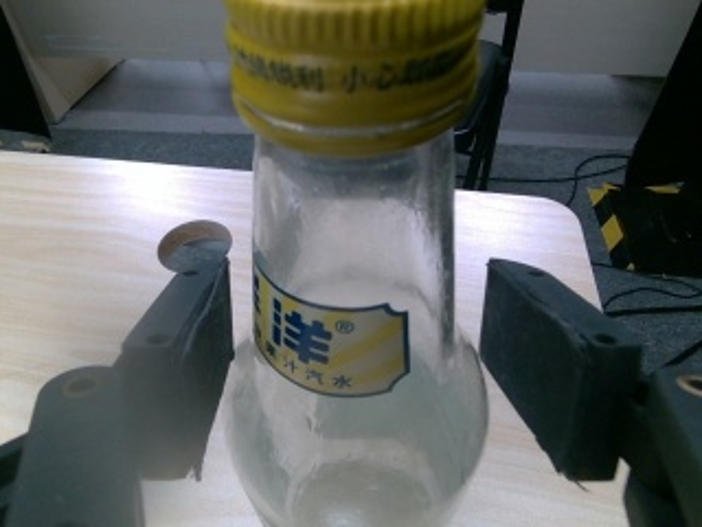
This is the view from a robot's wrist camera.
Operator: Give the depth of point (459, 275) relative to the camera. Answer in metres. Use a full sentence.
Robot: Looking through the camera, point (459, 275) is about 0.298m away.
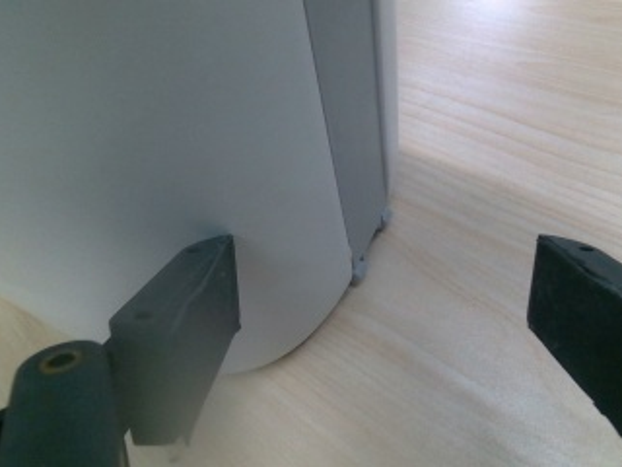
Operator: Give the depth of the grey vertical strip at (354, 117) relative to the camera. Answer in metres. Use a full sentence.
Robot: Looking through the camera, the grey vertical strip at (354, 117) is about 0.126m away.
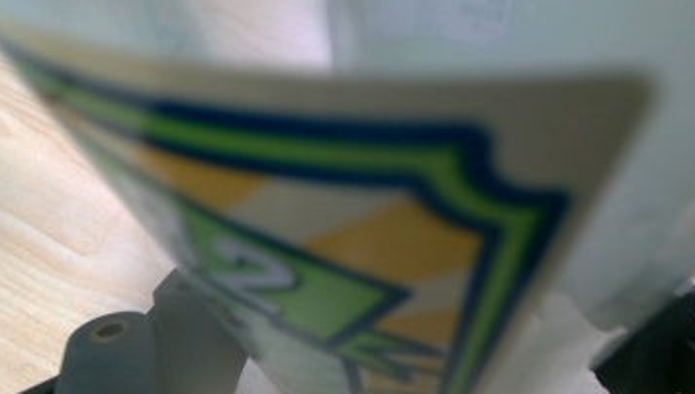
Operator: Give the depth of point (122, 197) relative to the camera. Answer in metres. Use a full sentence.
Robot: Looking through the camera, point (122, 197) is about 0.156m away.
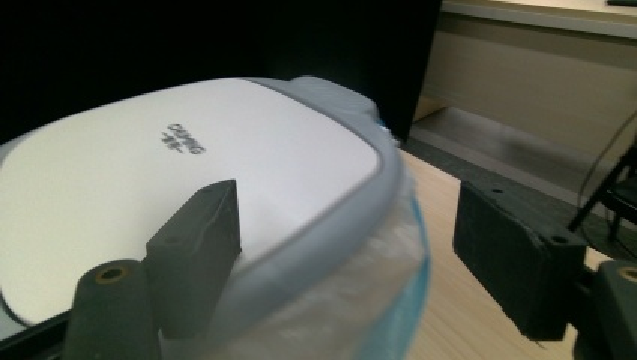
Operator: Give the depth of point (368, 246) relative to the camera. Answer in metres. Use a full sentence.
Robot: Looking through the camera, point (368, 246) is about 0.128m away.
